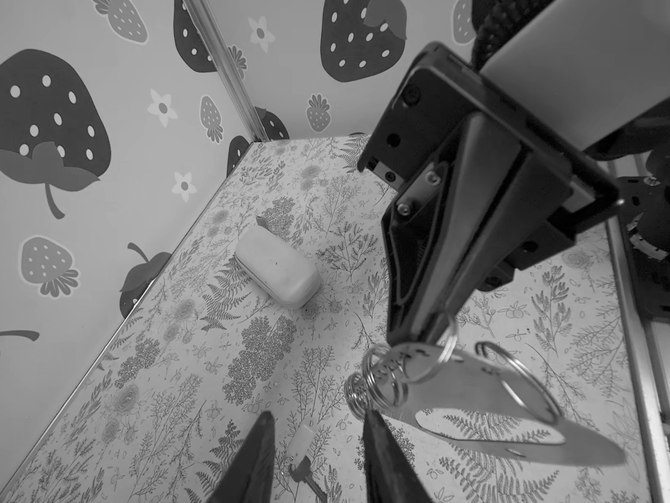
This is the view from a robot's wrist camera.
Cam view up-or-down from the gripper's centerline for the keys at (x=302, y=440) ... Down
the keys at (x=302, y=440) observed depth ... 32.9 cm
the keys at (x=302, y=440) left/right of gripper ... Left
